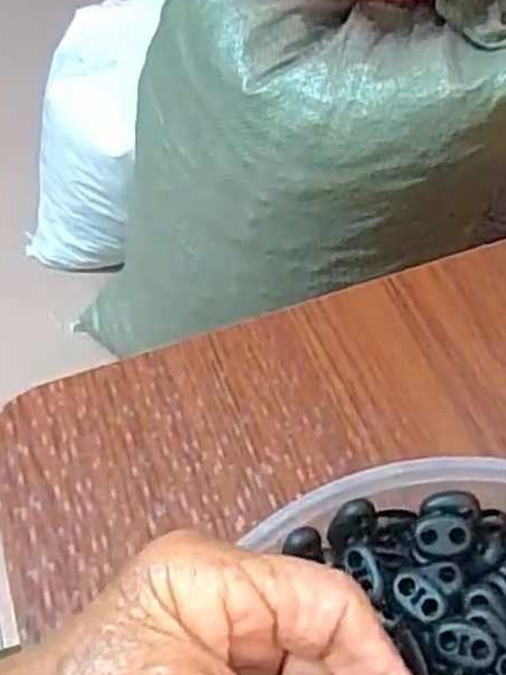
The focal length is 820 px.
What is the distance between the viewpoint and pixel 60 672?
0.202 m

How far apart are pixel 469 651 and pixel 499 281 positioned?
0.197 meters

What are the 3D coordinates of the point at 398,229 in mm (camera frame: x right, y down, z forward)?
(117, -87, 645)

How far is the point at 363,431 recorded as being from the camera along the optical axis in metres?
0.357

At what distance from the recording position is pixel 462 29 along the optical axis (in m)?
0.587

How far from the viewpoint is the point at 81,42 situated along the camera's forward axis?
103.1 centimetres

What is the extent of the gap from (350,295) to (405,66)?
25.1cm

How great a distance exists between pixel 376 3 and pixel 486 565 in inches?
18.73

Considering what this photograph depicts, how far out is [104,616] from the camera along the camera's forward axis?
208 millimetres

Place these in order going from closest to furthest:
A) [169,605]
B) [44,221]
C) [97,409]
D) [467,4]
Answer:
[169,605] < [97,409] < [467,4] < [44,221]

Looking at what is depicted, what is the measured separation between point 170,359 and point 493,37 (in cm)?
36.6

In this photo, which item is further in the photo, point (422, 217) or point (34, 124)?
point (34, 124)

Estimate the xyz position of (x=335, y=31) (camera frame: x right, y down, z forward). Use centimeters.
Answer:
(6.4, -23.8, 62.1)

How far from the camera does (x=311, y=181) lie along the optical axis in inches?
23.91

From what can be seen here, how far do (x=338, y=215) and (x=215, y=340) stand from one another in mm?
266

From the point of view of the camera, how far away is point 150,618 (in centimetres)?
20.5

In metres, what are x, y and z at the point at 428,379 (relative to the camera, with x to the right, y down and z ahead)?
(0.080, 0.018, 0.371)

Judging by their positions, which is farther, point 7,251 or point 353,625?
point 7,251

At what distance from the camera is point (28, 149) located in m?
1.287

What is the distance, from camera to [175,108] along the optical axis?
0.671 m

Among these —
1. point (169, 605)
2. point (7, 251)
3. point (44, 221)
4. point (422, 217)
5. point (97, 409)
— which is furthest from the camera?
point (7, 251)

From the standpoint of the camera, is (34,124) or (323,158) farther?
(34,124)
